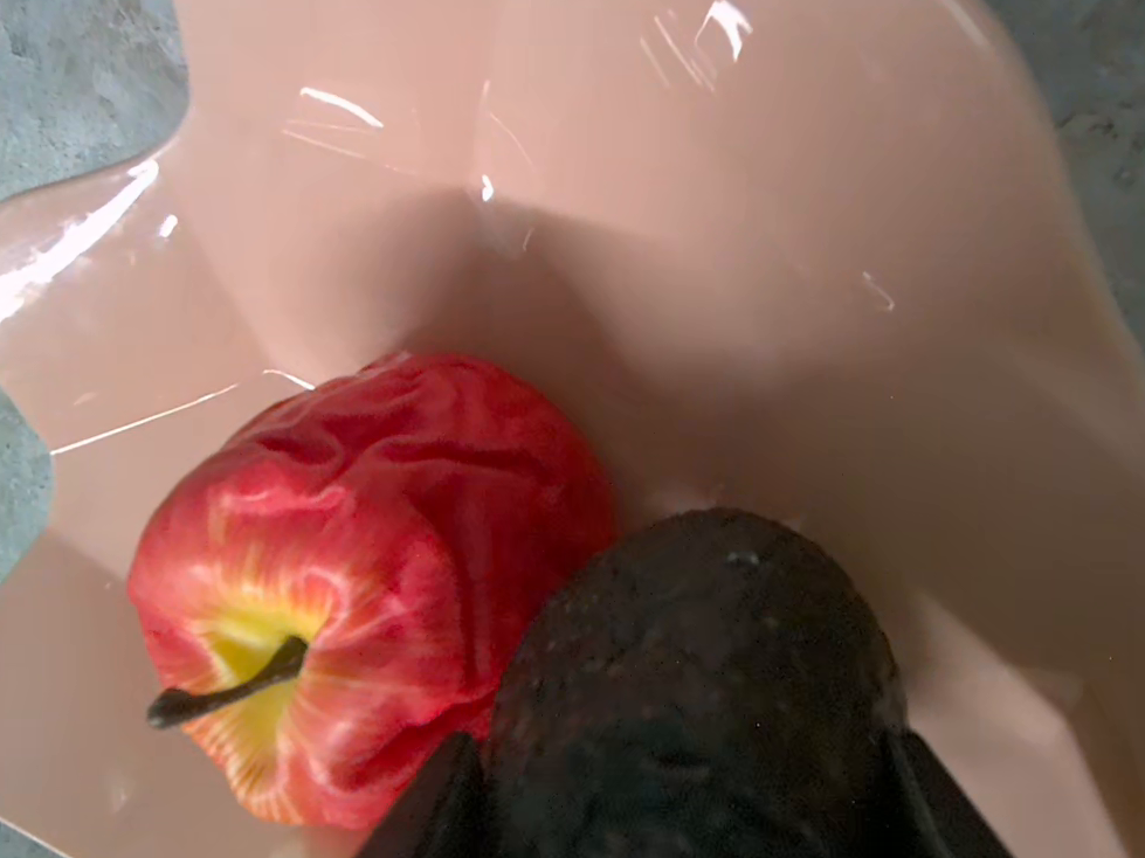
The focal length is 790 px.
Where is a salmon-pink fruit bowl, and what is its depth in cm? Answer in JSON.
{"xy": [691, 181], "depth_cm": 11.3}
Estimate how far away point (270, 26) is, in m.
0.12
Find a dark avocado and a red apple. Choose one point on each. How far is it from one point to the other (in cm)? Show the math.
Dark avocado: pixel (698, 712), depth ≈ 7.8 cm
Red apple: pixel (356, 556), depth ≈ 10.6 cm
Gap in the image plane ≈ 4.6 cm
Depth gap = 10.6 − 7.8 = 2.8 cm
Total distance = √(gap in the image plane² + depth gap²) = √(4.6² + 2.8²) = 5.4 cm
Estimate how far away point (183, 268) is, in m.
0.16
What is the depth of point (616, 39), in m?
0.10
